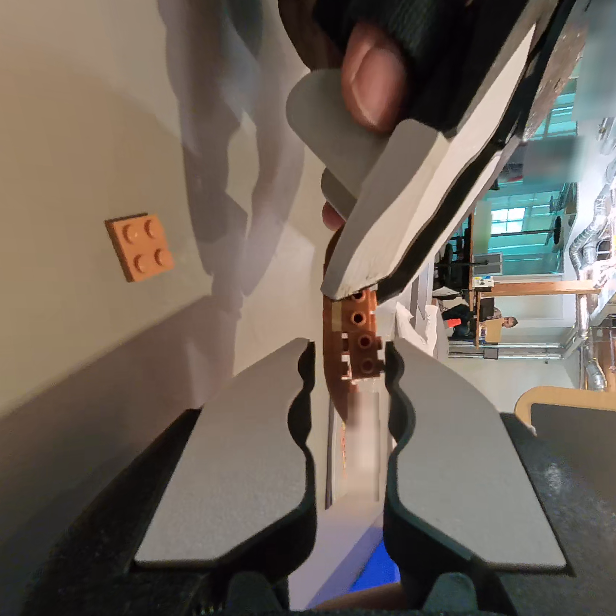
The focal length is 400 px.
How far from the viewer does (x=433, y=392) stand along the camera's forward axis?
0.314 feet

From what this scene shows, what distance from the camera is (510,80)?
0.126 m

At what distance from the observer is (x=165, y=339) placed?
0.433 ft

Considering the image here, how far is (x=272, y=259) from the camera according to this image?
0.197 metres

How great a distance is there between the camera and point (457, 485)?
68mm

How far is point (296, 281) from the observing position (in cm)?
21.8

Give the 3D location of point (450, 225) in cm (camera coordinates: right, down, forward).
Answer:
(6.0, -3.2, 16.4)

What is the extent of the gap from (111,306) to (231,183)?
7.6 centimetres

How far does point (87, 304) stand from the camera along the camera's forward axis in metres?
0.110

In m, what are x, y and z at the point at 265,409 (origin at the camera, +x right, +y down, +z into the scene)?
(-0.010, 0.025, 0.093)

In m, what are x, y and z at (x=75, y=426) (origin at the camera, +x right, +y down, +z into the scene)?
(-0.057, 0.031, 0.103)

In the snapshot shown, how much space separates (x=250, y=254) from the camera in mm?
180

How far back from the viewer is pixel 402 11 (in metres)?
0.115

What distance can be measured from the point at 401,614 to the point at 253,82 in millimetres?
199
